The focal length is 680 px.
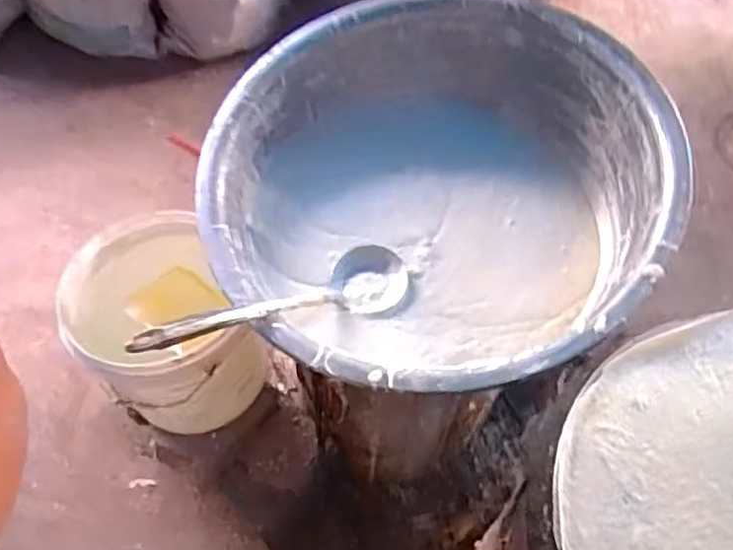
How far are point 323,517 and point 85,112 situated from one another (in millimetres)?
1173

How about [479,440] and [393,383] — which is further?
[479,440]

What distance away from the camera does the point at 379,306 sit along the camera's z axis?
814mm

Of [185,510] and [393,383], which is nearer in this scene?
[393,383]

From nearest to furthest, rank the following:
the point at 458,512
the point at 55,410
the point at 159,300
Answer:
the point at 159,300 < the point at 458,512 < the point at 55,410

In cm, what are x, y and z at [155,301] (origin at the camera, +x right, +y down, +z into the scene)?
(-31.4, 3.9, 102.6)

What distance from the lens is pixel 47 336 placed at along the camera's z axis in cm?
150.6

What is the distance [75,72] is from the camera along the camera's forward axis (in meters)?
1.94

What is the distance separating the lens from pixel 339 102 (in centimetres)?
96.2

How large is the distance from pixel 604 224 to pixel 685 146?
0.612ft

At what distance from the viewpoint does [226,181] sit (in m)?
0.84

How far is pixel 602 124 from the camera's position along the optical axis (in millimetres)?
855

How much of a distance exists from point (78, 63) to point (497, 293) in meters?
1.59

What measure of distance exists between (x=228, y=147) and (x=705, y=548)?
2.150 ft

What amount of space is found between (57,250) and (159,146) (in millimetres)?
361

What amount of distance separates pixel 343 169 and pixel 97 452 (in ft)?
2.49

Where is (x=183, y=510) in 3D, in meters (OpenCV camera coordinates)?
(-0.335, 0.432, 1.264)

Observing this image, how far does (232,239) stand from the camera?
2.606 ft

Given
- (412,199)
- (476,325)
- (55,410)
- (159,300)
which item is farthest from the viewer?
(55,410)

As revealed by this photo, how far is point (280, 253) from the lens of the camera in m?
0.84

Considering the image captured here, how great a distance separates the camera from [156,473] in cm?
131.0

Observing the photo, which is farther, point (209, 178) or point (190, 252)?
point (190, 252)

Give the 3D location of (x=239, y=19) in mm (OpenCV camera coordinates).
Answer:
(-359, -724, 1939)
